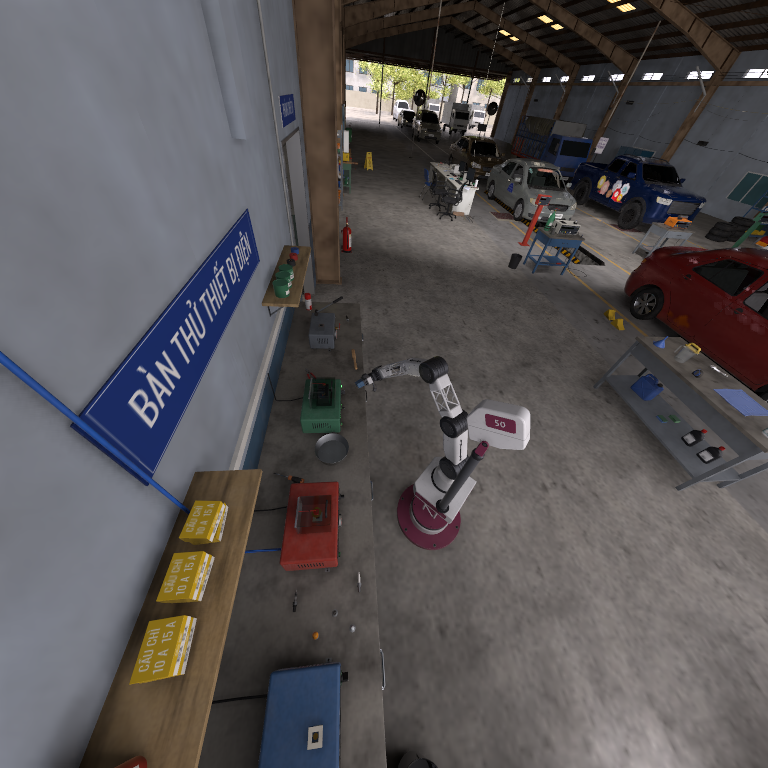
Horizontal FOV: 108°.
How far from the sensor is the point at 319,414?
6.053 feet

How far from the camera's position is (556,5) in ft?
46.554

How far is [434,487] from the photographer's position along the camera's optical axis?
191.2cm

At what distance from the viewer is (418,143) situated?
69.499 feet

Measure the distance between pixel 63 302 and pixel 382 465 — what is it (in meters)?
2.465

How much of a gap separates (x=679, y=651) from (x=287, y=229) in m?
4.621

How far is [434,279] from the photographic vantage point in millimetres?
5639

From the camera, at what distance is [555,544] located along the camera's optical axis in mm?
2387

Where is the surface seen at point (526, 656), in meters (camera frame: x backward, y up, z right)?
(-1.881, -1.851, 0.968)

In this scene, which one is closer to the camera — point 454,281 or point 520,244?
point 454,281

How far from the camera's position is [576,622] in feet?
6.669

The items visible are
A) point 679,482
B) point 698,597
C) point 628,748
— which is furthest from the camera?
point 679,482

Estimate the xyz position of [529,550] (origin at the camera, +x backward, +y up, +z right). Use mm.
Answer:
(-2335, -1405, 1227)

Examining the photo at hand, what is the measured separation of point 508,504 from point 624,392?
230.1 centimetres

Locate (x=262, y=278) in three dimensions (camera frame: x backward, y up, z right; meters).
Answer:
(-1.891, 0.720, -0.830)

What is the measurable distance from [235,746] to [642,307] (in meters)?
7.309

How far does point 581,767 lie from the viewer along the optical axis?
1582 millimetres

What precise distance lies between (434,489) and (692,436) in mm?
3107

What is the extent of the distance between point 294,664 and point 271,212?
271.2 cm

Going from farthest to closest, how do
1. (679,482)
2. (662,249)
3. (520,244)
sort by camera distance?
(520,244) > (662,249) > (679,482)

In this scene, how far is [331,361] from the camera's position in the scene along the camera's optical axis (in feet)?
8.053

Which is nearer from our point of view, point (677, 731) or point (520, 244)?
point (677, 731)

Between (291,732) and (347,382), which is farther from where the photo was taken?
(347,382)
